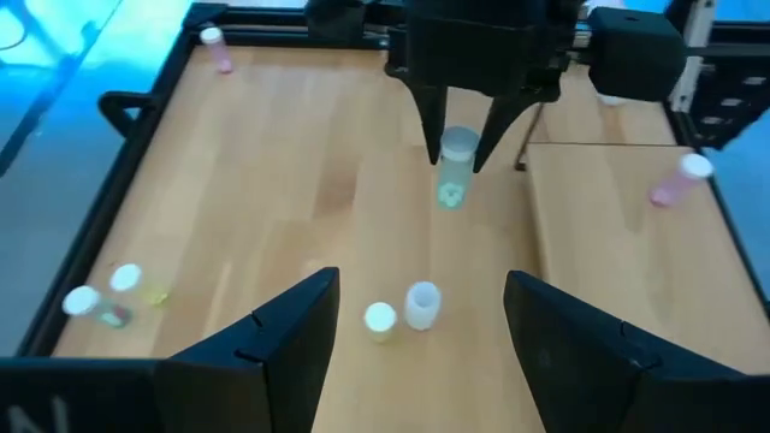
Along the gripper's forward direction, how far do the fingertips have left to the pink bottle at pixel 696,168 (meters)? Reply in plain English. -> 0.270 metres.
So is the pink bottle at pixel 696,168 left of the fingers, or right of them? Reply in plain English. -> The answer is right.
